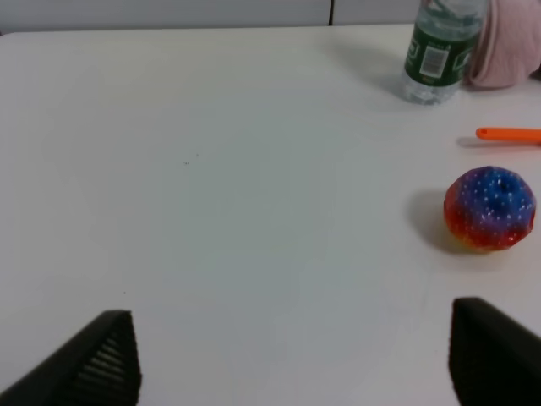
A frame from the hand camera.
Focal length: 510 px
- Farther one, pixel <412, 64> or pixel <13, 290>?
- pixel <412, 64>
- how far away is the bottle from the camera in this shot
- around 49.6 cm
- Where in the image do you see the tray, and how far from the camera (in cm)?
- not in view
